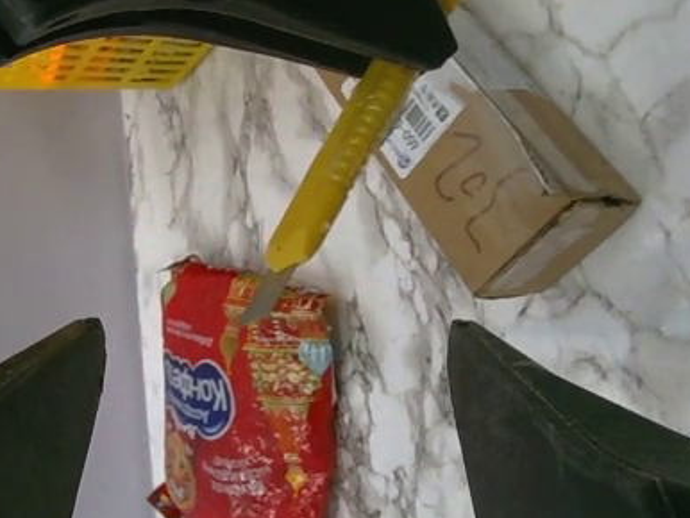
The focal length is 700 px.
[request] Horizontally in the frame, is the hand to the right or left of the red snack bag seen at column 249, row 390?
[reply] right
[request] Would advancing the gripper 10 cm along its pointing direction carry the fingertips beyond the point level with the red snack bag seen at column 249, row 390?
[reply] no
